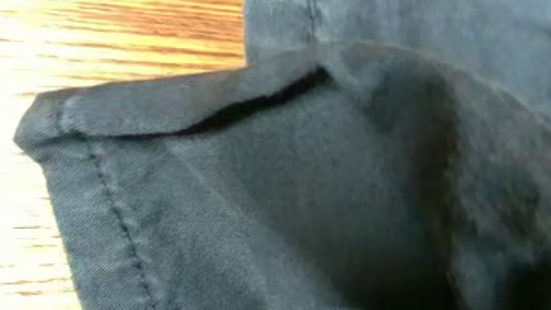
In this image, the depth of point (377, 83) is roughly 4.1 inches.
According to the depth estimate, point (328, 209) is 4.0 inches from the camera.
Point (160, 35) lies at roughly 4.1 inches from the camera.
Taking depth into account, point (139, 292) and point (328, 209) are 1.6 inches apart.
